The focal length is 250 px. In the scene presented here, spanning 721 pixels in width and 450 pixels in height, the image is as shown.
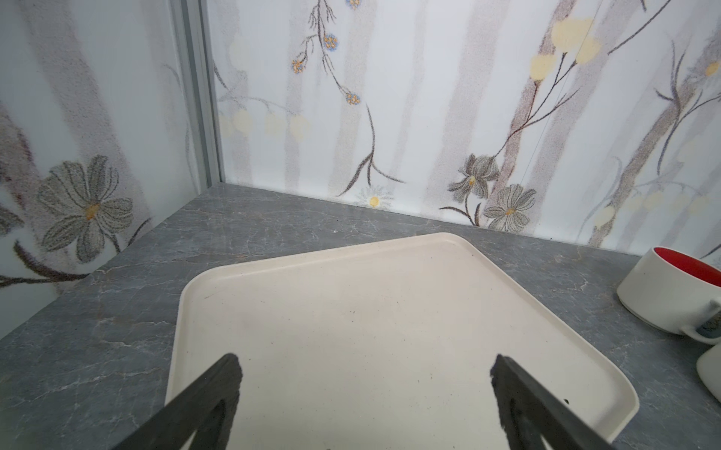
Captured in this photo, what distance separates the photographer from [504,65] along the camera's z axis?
419 millimetres

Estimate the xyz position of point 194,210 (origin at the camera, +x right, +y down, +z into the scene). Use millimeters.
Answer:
(-258, -17, 372)

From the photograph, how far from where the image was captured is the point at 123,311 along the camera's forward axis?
0.226m

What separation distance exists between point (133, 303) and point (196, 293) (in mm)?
51

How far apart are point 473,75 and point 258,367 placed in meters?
0.487

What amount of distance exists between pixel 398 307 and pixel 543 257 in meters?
0.314

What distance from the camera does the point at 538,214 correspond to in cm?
53.5

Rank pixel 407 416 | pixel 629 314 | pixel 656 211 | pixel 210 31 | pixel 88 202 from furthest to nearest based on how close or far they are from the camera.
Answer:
pixel 656 211
pixel 210 31
pixel 629 314
pixel 88 202
pixel 407 416

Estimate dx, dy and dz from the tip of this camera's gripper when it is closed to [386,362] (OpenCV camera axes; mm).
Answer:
(17, 68, 134)

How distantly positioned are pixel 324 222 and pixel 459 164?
0.929ft

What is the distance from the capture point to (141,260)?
27.8 centimetres

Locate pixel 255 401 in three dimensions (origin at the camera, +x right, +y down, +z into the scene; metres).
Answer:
(-0.084, 0.123, 0.185)

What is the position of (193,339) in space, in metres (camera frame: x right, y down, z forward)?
(-0.149, 0.093, 0.213)

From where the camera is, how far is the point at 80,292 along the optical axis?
0.768ft

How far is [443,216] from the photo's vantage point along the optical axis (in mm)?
536

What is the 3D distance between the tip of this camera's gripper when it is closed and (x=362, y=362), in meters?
0.146

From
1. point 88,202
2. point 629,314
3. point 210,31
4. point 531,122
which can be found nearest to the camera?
point 88,202

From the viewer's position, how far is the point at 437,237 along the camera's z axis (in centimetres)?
41.4

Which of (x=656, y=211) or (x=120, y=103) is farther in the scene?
(x=656, y=211)

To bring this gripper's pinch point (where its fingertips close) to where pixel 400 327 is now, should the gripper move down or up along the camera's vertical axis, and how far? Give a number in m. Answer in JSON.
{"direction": "down", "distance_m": 0.052}

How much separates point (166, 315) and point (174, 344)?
50mm

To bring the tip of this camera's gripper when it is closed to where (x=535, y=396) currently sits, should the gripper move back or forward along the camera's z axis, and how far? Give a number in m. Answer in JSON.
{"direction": "back", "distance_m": 0.022}

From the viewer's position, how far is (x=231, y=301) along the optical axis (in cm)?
25.1

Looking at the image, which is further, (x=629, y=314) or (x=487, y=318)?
(x=629, y=314)

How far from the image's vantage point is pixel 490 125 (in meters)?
0.461

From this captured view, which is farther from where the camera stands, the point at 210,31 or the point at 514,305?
the point at 210,31

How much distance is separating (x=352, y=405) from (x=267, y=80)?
17.81 inches
